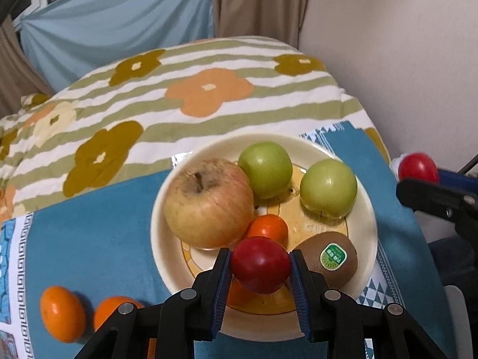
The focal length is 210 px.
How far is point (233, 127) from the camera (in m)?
0.543
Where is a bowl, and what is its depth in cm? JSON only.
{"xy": [267, 321], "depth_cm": 14.5}
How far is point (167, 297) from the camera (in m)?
0.163
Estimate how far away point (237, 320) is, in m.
0.139
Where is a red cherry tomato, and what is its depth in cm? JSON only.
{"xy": [261, 265], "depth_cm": 10.2}
